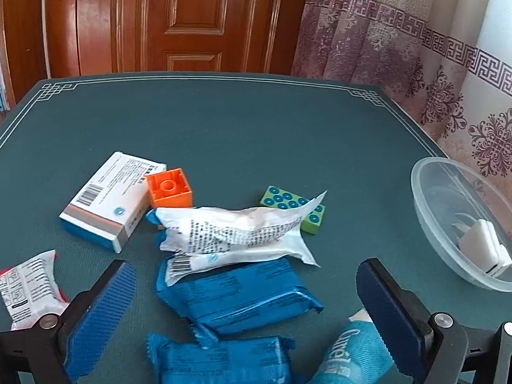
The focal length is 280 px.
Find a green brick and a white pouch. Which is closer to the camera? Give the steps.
Green brick: at (277, 199), depth ≈ 26.6 cm
White pouch: at (206, 230), depth ≈ 18.7 cm
Compare the depths: 18.7 < 26.6
Closer: white pouch
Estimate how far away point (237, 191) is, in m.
0.29
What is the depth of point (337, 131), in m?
0.41
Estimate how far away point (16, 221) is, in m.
0.21
